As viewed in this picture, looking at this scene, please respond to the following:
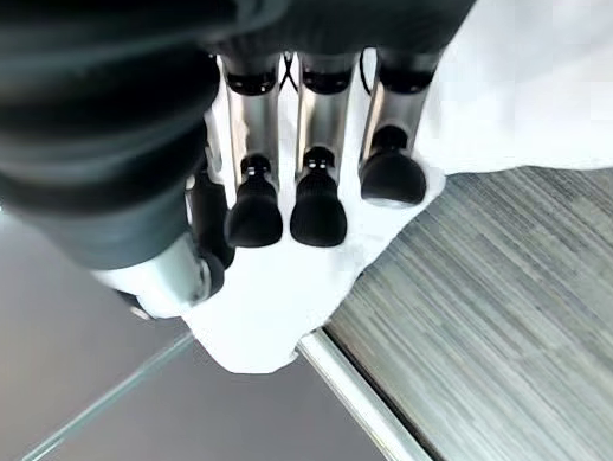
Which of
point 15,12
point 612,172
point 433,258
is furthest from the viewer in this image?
point 433,258

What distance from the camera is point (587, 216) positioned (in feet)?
2.16

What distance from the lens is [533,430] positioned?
3.641 feet

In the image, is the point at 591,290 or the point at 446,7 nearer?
the point at 446,7

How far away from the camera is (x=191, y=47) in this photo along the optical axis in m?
0.09

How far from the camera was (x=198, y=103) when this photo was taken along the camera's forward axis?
101mm

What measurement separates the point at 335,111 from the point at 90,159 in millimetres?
98

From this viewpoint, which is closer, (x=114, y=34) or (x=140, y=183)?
(x=114, y=34)

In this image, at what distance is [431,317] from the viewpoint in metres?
1.18

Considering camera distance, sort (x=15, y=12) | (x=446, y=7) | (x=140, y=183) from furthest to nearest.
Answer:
(x=140, y=183) → (x=446, y=7) → (x=15, y=12)

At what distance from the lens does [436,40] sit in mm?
90

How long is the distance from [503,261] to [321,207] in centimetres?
80.5

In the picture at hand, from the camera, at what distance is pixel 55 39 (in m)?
0.07

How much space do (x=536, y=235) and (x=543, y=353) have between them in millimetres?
334

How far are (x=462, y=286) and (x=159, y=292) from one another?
0.93 metres

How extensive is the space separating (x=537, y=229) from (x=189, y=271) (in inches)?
29.00

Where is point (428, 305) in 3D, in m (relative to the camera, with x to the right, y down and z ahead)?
(0.360, 0.223, 1.150)

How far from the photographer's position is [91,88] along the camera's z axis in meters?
0.08

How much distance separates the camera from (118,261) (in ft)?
0.46

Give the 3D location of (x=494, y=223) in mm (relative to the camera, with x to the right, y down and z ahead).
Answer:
(378, -13, 803)

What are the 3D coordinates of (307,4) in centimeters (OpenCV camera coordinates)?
(0.0, -5.1, 8.5)

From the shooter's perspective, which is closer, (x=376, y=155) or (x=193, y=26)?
(x=193, y=26)

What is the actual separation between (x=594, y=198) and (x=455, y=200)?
245 millimetres
